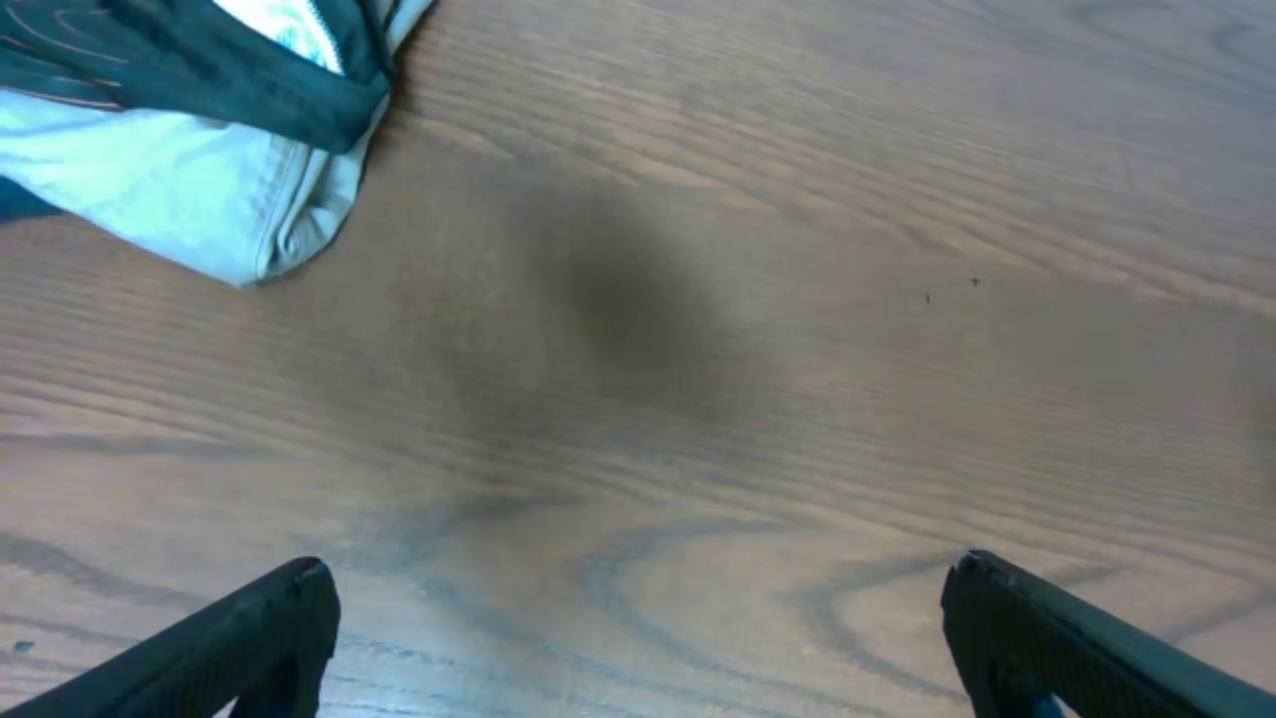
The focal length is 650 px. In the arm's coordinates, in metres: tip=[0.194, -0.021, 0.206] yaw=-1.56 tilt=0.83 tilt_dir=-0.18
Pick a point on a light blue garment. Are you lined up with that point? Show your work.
Light blue garment: at (228, 198)
Going straight down, the gripper lands at: (542, 594)
Gap right in the image ~ -0.147 m
Gap up in the image ~ 0.160 m
Image right, in the arm's axes = (cos(yaw), sin(yaw)) = (cos(-1.56), sin(-1.56)) = (0.011, -1.000)
Image up, in the arm's axes = (-sin(yaw), cos(yaw)) = (1.000, 0.011)
Move = gap right * image right + gap up * image up = -0.147 * (0.011, -1.000) + 0.160 * (1.000, 0.011) = (0.158, 0.149) m
Goal = tip + move = (0.194, -0.021) + (0.158, 0.149) = (0.352, 0.128) m
Distance to move = sqrt(0.158**2 + 0.149**2) = 0.217 m
Lined up (within 0.02 m)? 0.217 >= 0.02, so no
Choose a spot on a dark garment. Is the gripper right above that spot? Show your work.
Dark garment: at (94, 52)
Going straight down, the gripper lands at: (542, 594)
Gap right in the image ~ -0.195 m
Gap up in the image ~ 0.202 m
Image right, in the arm's axes = (cos(yaw), sin(yaw)) = (cos(-1.56), sin(-1.56)) = (0.011, -1.000)
Image up, in the arm's axes = (-sin(yaw), cos(yaw)) = (1.000, 0.011)
Move = gap right * image right + gap up * image up = -0.195 * (0.011, -1.000) + 0.202 * (1.000, 0.011) = (0.200, 0.197) m
Goal = tip + move = (0.194, -0.021) + (0.200, 0.197) = (0.394, 0.176) m
Distance to move = sqrt(0.200**2 + 0.197**2) = 0.281 m
Lined up (within 0.02 m)? 0.281 >= 0.02, so no
